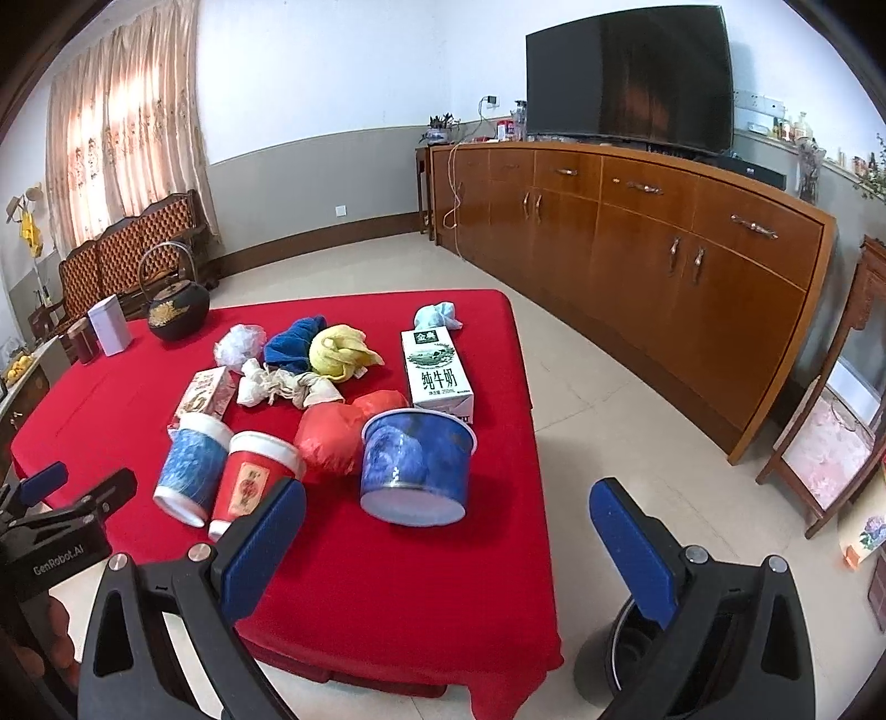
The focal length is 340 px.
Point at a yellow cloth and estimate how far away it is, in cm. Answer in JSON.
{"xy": [339, 353], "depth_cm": 34.9}
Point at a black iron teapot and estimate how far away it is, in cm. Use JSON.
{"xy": [176, 310], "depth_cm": 47.5}
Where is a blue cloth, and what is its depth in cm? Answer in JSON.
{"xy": [287, 348], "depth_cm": 37.9}
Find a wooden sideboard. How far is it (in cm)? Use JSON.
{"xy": [690, 268], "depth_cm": 75.3}
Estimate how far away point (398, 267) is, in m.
2.082
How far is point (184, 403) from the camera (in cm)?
31.4
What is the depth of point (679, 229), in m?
0.737
